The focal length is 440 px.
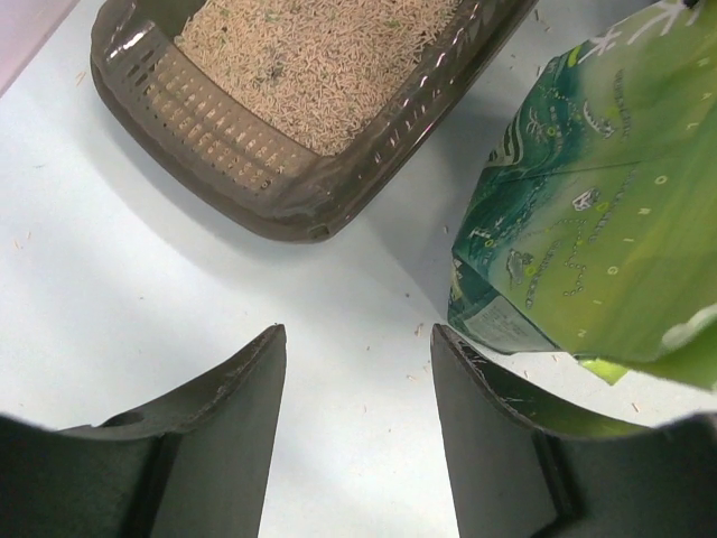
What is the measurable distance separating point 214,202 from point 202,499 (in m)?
0.272

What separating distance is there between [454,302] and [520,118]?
0.447 feet

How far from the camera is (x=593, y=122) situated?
0.707ft

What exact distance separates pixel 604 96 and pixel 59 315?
467 mm

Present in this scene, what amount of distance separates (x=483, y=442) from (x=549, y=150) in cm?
21.1

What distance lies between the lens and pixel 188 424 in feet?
0.236

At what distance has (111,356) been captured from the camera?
15.64 inches

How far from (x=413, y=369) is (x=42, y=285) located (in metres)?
0.359

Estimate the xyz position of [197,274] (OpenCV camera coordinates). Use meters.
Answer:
(-0.150, 0.001, 0.392)

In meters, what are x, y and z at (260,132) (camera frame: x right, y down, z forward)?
(-0.075, -0.102, 0.316)

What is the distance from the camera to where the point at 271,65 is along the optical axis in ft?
1.274

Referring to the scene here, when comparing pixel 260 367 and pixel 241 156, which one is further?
pixel 241 156

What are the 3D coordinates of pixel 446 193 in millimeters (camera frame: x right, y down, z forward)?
(71, -68, 373)

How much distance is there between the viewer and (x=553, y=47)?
369 millimetres

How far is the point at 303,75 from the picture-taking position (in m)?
0.379

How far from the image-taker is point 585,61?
8.85 inches

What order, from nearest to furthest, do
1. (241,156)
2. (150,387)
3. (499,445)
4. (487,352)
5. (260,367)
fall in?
1. (499,445)
2. (260,367)
3. (241,156)
4. (487,352)
5. (150,387)

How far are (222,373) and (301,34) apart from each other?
368 mm

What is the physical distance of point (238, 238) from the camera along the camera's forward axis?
0.389 meters

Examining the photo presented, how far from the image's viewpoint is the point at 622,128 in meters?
0.198

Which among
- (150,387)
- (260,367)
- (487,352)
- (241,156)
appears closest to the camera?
(260,367)

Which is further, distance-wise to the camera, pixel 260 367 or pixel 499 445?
pixel 260 367

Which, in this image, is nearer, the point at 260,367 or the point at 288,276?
the point at 260,367
